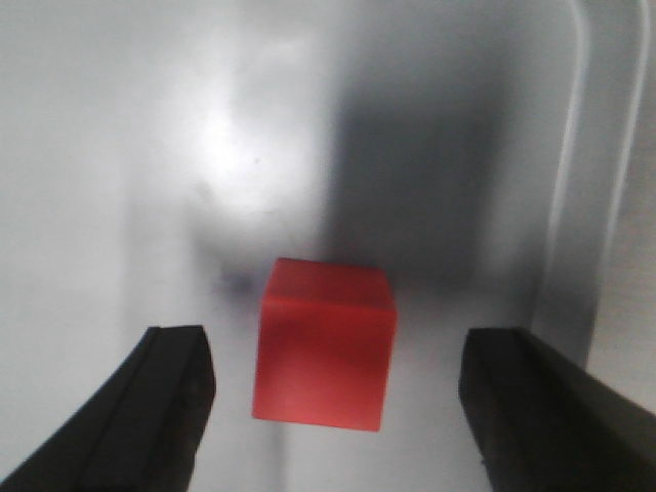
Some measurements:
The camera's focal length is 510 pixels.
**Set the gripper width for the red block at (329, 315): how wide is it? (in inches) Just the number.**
1.4

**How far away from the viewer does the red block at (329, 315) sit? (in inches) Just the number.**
5.3

